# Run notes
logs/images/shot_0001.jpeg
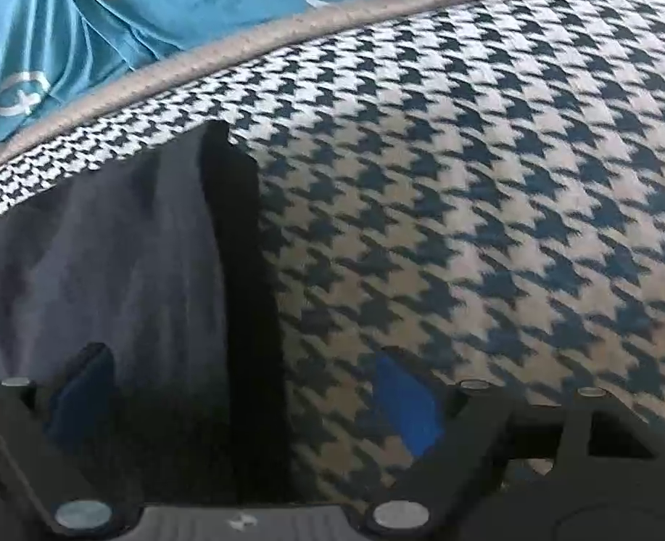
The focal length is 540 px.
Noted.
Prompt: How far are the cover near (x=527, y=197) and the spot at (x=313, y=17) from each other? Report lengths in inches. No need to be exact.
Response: 8

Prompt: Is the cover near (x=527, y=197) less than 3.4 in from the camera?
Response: no

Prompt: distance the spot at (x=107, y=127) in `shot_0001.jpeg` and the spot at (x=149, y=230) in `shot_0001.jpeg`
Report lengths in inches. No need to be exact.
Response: 7

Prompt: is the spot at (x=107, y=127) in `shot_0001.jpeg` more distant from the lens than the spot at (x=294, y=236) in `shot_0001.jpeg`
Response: yes

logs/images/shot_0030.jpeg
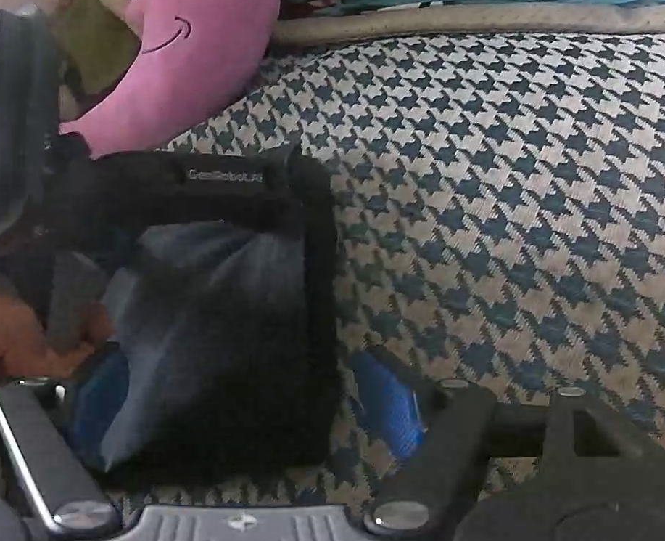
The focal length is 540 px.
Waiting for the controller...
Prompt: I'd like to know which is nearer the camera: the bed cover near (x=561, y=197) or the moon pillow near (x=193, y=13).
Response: bed cover

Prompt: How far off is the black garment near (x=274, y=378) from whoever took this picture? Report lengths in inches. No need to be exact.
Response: 9

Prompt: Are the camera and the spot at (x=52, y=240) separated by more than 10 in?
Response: no

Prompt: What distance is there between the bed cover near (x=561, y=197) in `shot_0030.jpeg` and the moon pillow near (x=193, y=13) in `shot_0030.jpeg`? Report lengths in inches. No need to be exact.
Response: 12

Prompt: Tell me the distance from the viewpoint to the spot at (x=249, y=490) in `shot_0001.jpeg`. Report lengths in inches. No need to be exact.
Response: 7

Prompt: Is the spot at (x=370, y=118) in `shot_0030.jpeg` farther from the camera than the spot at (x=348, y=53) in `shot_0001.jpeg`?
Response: yes

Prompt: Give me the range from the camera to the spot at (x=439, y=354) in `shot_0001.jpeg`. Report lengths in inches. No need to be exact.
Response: 8

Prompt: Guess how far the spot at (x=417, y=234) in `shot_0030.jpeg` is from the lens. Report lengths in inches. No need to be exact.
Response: 11

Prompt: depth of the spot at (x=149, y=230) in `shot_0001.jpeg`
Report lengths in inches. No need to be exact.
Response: 9

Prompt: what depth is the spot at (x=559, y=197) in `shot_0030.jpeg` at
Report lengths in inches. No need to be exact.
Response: 10

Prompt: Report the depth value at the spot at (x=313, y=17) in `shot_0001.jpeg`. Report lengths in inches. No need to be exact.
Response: 13

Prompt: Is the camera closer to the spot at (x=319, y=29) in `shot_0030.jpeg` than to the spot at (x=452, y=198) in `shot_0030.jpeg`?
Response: no

